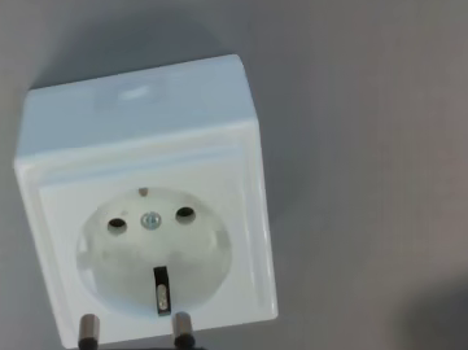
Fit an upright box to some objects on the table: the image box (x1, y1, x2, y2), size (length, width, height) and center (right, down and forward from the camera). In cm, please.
white power socket: [16, 56, 277, 347]; [6.0, 5.9, 4.9]; [-2.4, 0.6, 21.9] cm

